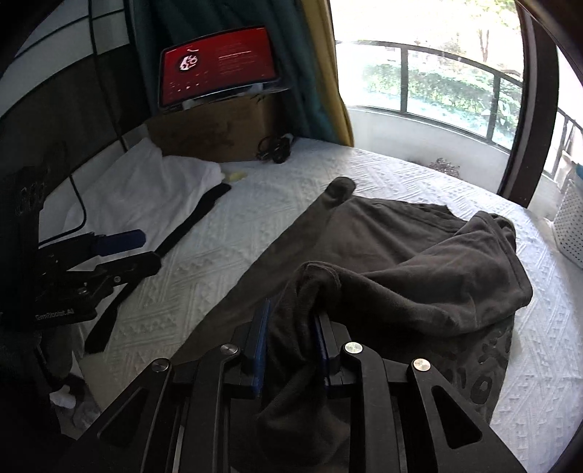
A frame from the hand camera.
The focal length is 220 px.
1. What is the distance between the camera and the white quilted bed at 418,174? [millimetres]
approximately 338 millimetres
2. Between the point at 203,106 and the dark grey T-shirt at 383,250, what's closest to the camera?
the dark grey T-shirt at 383,250
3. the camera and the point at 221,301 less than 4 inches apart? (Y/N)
N
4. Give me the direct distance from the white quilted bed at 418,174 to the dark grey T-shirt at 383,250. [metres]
approximately 0.226 metres
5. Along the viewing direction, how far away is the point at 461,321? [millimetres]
approximately 110 millimetres
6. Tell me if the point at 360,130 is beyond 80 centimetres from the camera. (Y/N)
Y
